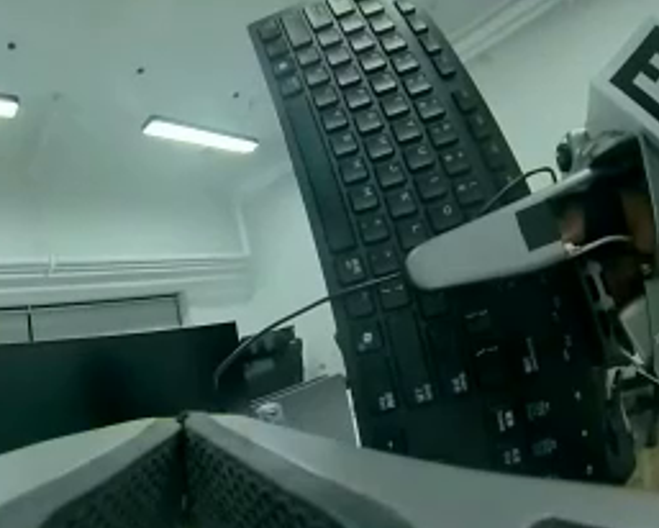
Work out how far pixel (32, 383) is from the camera's viewpoint.
Approx. 1.3 ft.
In terms of distance from the camera, does pixel (103, 283) exceed pixel (106, 29)? Yes or no?
Yes.
I'd like the distance from the camera to pixel (273, 149).
Approx. 14.7 ft.
Which is nearest the camera out of pixel (8, 280) and pixel (152, 239)?
Pixel (8, 280).
What is the distance between the camera and pixel (457, 393)?
Approx. 0.7 ft.
how far between pixel (457, 393) and pixel (8, 280)
Approx. 11.9 ft.
